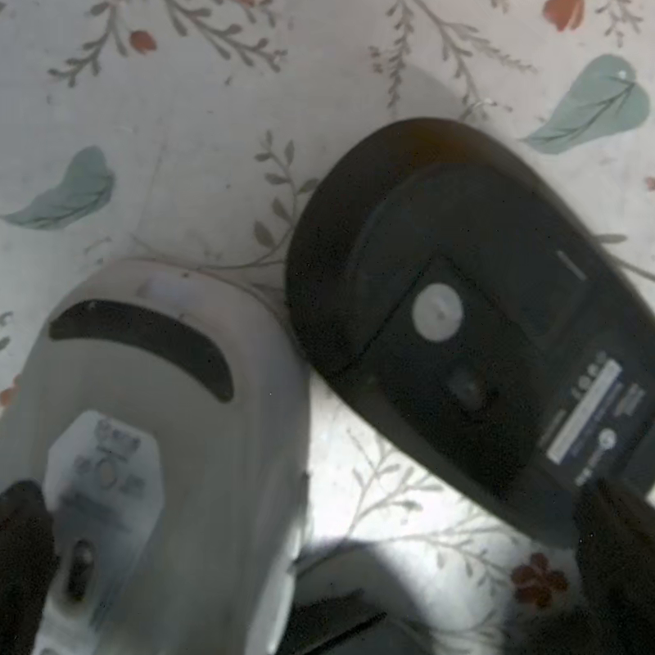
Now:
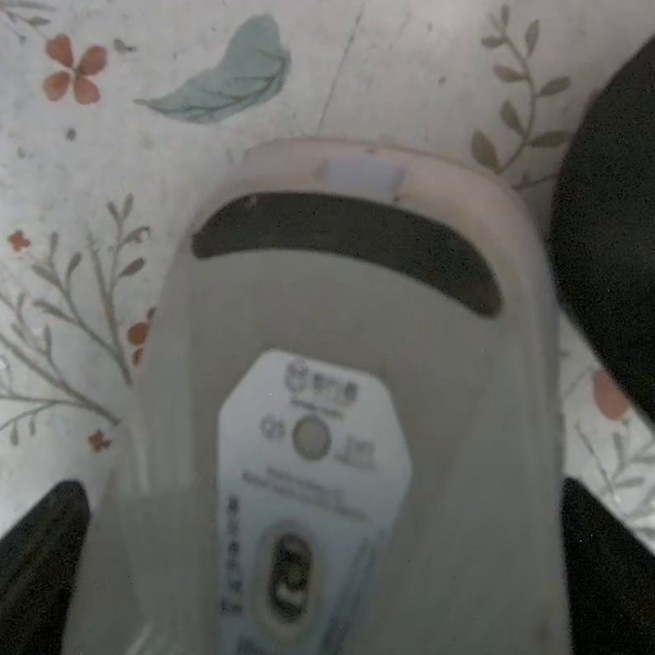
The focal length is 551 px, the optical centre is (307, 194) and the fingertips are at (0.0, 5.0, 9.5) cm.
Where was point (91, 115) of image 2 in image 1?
out of view
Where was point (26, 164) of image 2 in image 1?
out of view
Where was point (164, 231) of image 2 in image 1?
[23, 314]
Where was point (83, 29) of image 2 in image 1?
out of view
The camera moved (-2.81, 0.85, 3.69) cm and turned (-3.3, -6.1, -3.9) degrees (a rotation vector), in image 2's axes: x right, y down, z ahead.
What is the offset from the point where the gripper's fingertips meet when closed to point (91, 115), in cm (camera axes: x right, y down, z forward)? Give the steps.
In image 1: out of view, so can't triangulate
Estimated depth ≈ 10.0 cm
Right of the camera = (x − centre x) × depth / focal length = (91 − 307) × 10.0 / 551 = -3.9 cm
Down from the camera = (y − centre y) × depth / focal length = (115 − 194) × 10.0 / 551 = -1.4 cm
Offset = (right, down, depth) − fingertips = (-3.9, -1.4, 10.0) − (0.0, 5.0, 9.5) = (-3.9, -6.4, 0.5) cm
Between the fingers? no
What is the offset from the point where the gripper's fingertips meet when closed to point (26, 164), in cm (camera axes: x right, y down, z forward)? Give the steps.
In image 1: out of view, so can't triangulate
Estimated depth ≈ 10.2 cm
Right of the camera = (x − centre x) × depth / focal length = (26 − 307) × 10.2 / 551 = -5.2 cm
Down from the camera = (y − centre y) × depth / focal length = (164 − 194) × 10.2 / 551 = -0.6 cm
Offset = (right, down, depth) − fingertips = (-5.2, -0.6, 10.2) − (0.0, 5.0, 9.5) = (-5.2, -5.6, 0.7) cm
Between the fingers? no
